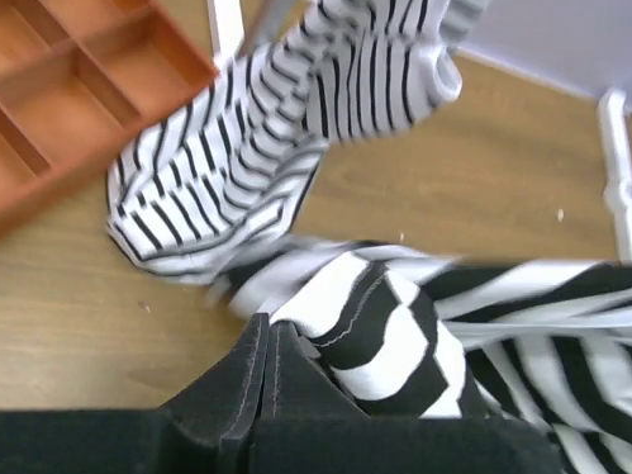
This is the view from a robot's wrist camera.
the depth at the cloth at column 391, row 336? [cm] No need to be exact.
Answer: 21
Tell me the distance from the camera to the surface at column 308, row 230. [cm] No need to be exact.
Answer: 49
Check: the surface at column 32, row 6 nearer than 20 centimeters to camera?
Answer: No.
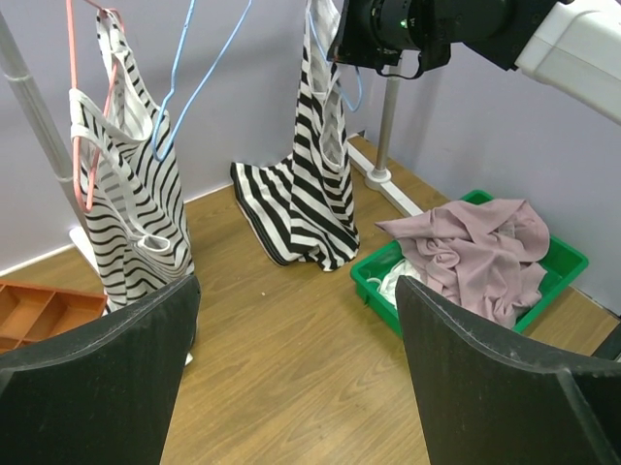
the depth at the surface at column 528, row 269? [cm] No need to be exact.
Answer: 69
Tell me the distance from the camera to the surface at column 214, row 354. [cm] No need to be exact.
Answer: 59
Check: the surface at column 178, row 49 nearer than 30 centimeters to camera?
Answer: No.
